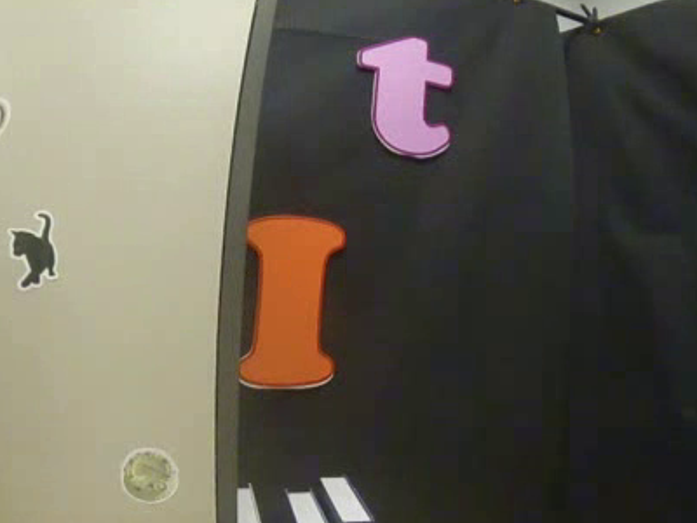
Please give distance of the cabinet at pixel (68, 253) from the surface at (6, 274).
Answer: approx. 0.034 meters
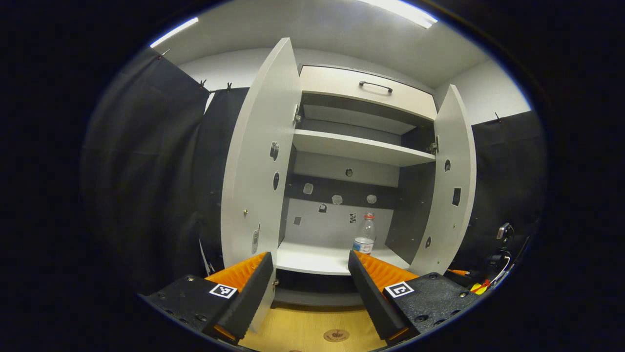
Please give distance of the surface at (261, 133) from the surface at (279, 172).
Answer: approx. 0.144 meters
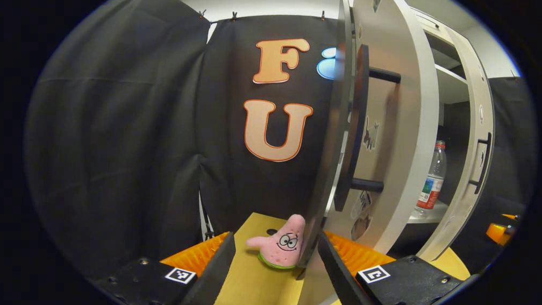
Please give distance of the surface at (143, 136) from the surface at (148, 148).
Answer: approx. 0.057 meters
